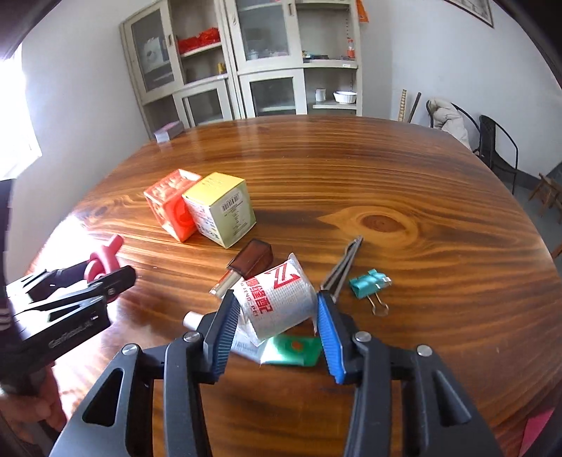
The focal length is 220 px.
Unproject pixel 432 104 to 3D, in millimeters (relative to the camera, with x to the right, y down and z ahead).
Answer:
(1187, -1029, 1070)

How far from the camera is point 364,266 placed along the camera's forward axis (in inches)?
6.57

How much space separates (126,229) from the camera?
0.249 meters

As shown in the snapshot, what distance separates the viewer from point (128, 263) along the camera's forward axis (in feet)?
0.661

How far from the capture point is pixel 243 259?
0.163 meters

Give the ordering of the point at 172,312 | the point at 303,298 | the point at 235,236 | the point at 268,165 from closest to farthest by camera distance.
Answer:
the point at 303,298 < the point at 172,312 < the point at 235,236 < the point at 268,165

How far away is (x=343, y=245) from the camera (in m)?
0.186

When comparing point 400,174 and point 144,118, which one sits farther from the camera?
point 144,118

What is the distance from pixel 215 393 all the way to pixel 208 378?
0.073m

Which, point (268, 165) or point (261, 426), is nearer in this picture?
point (261, 426)

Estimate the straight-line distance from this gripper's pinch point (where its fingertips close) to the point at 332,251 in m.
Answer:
0.076

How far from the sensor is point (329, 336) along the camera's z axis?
8.2cm

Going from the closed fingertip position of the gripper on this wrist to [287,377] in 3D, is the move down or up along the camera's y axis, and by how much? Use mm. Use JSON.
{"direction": "down", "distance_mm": 49}

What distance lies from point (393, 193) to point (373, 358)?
22.7 cm

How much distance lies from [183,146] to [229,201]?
386 millimetres

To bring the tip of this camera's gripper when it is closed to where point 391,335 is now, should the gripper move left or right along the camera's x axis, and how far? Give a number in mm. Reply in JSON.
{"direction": "right", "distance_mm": 78}

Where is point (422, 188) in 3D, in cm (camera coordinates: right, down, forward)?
(19.5, -6.9, 23.5)

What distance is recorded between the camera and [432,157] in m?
0.300

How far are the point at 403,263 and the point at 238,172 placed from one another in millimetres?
249

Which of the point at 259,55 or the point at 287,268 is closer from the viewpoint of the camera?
the point at 287,268

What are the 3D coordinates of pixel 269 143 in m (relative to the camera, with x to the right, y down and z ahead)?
(-0.012, -0.182, 0.379)

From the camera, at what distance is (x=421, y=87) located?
3.730ft

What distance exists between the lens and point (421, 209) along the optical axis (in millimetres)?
207

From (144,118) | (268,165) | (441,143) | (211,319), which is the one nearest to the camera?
(211,319)

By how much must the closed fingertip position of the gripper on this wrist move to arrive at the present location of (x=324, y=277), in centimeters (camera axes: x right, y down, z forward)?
(3.7, -0.7, 3.6)

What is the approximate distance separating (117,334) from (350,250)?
0.219 meters

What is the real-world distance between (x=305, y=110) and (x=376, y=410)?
1525mm
